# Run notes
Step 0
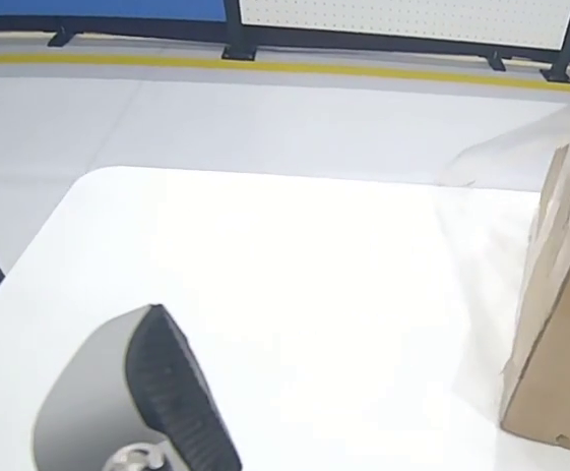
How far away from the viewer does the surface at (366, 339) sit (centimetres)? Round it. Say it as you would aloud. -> thirty-four centimetres
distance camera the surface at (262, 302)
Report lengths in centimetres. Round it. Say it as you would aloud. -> thirty-seven centimetres
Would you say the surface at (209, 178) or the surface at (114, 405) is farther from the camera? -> the surface at (209, 178)
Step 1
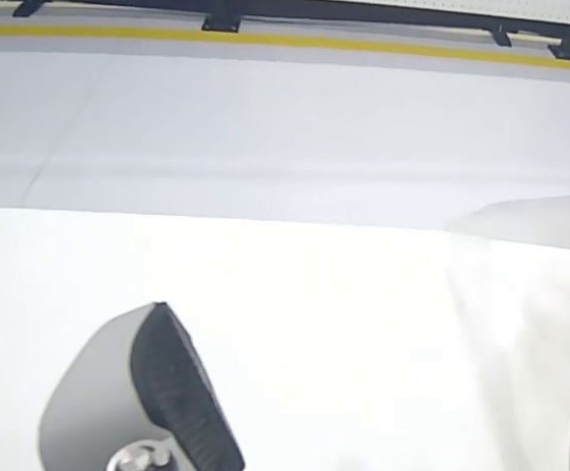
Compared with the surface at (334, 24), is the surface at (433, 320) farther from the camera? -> nope
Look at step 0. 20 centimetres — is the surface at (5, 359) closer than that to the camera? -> nope
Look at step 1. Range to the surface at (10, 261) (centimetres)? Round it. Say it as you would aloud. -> thirty-four centimetres
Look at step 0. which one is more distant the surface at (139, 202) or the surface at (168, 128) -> the surface at (168, 128)
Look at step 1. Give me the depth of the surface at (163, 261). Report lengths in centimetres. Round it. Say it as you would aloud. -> thirty-four centimetres
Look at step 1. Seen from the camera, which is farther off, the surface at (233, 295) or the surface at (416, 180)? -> the surface at (416, 180)
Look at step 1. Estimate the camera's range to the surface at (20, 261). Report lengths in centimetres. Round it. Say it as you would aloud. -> thirty-four centimetres
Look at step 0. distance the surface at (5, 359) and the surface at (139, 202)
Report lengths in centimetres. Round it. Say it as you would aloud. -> seventeen centimetres
